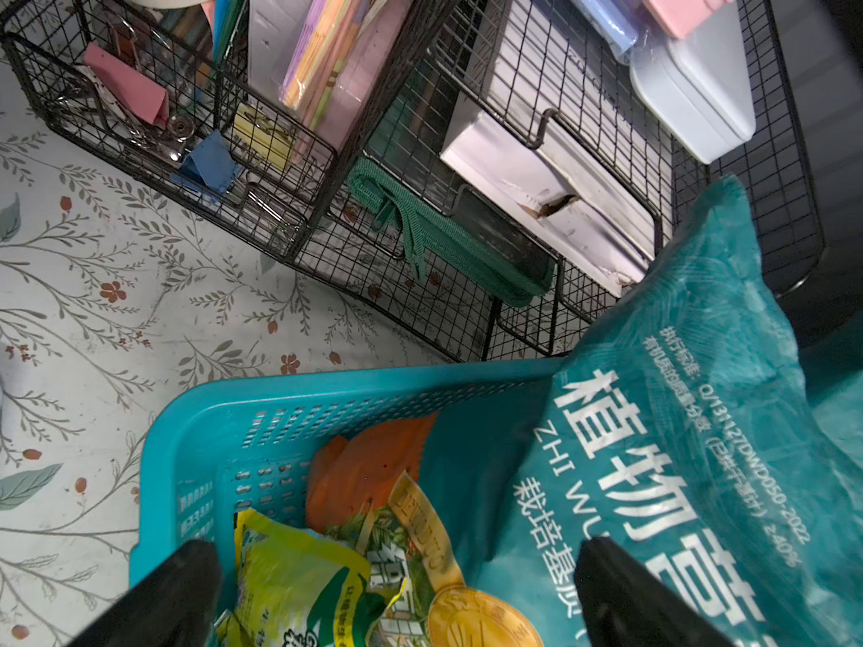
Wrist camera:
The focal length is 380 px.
Operator: Is 30 cm more than the distance from the fingertips to the teal basket at [319, 384]?
[A] No
[B] Yes
Robot: B
